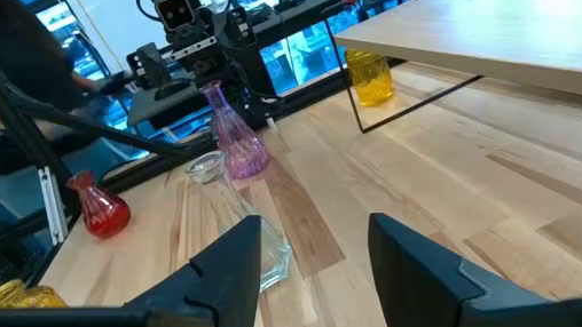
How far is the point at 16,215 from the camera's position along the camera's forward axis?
30.38 inches

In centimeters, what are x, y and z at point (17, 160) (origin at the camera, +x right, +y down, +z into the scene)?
(-57.7, -0.6, 75.7)

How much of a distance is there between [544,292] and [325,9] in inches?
15.53

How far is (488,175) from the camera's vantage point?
360 millimetres

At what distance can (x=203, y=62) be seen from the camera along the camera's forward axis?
0.544m

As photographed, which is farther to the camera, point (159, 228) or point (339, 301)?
point (159, 228)

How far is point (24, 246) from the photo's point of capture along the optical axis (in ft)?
2.462

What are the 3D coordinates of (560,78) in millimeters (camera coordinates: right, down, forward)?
(129, -41, 179)

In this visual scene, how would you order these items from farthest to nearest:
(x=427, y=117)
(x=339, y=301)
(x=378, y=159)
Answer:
(x=427, y=117), (x=378, y=159), (x=339, y=301)

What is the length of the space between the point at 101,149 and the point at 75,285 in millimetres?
442

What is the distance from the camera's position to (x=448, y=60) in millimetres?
259

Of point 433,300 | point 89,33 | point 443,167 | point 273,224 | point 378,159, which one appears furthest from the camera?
point 89,33

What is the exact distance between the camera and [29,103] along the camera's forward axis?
0.643 metres

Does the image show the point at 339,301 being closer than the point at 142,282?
Yes

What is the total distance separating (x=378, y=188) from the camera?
1.350 feet

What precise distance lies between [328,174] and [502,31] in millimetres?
267

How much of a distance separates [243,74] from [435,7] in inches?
15.07

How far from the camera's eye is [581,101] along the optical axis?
0.409 meters

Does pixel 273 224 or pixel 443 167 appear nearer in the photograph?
pixel 443 167

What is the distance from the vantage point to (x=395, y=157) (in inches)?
17.82

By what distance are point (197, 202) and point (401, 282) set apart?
0.503 metres

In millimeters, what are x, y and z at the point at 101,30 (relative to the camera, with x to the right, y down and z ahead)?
(-1323, -930, 2531)

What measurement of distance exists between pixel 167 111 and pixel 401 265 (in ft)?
3.504
